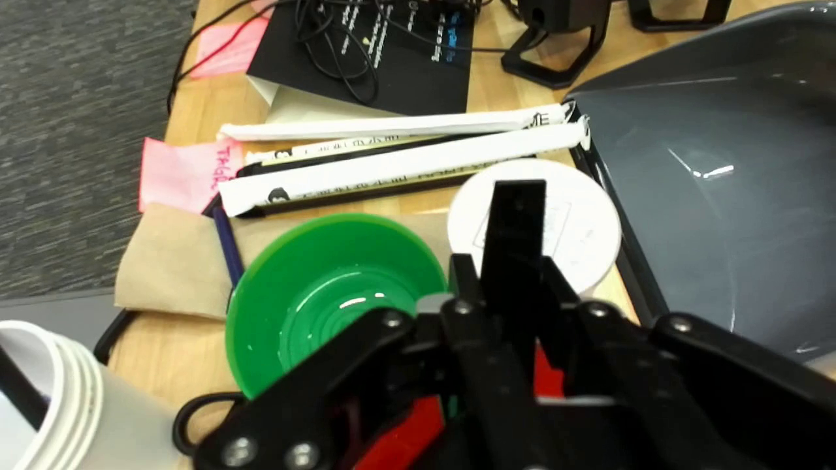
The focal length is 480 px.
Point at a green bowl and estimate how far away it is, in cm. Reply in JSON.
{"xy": [349, 265], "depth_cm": 30.4}
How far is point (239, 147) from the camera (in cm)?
39.3
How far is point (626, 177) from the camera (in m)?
0.33
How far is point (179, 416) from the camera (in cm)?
27.6
